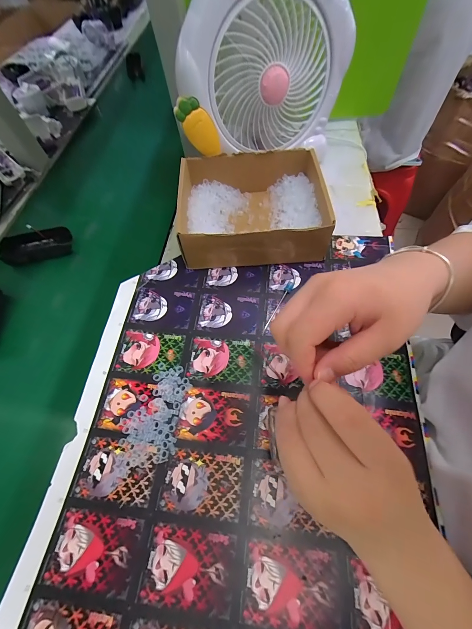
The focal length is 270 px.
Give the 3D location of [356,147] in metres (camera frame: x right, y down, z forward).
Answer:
(0.230, -0.320, 0.519)

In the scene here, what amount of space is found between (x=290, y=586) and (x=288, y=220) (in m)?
0.423

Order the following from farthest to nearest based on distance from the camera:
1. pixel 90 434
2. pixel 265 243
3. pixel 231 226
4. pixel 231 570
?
pixel 231 226, pixel 265 243, pixel 90 434, pixel 231 570

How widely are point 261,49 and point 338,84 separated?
0.228 metres

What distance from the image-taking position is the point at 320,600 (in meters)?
0.232

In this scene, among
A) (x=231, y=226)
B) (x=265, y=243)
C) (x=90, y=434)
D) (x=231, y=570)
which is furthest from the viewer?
(x=231, y=226)

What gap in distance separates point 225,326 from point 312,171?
295 mm

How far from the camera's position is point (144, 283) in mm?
397

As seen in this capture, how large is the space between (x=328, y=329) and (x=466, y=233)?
25.4 cm

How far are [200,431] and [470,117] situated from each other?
141.7 centimetres

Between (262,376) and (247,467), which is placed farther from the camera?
(262,376)

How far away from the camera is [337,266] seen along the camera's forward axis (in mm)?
396

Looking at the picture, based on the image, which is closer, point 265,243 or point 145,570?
point 145,570

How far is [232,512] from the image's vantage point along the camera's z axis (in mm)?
268

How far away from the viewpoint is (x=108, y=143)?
0.818m

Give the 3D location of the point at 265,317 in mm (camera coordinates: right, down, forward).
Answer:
(40, 5, 368)

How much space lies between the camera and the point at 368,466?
0.149m

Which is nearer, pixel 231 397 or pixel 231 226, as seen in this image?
pixel 231 397

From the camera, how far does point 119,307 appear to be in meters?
0.374

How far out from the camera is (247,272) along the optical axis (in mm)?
403

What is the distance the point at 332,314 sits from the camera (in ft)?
0.582

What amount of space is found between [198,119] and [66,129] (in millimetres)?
414

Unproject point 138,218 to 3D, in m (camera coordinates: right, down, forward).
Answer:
(-0.230, -0.225, 0.638)
